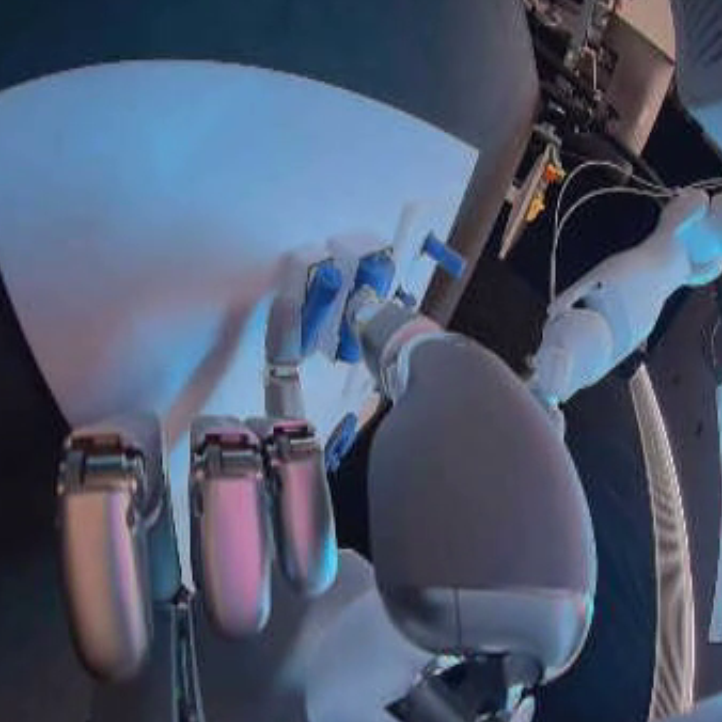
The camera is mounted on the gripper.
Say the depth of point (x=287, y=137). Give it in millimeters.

around 99mm

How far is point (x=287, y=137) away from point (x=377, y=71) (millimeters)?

around 59mm

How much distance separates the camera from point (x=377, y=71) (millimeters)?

around 115mm

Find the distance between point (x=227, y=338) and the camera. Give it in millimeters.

around 126mm

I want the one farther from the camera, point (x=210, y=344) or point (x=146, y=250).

point (x=210, y=344)

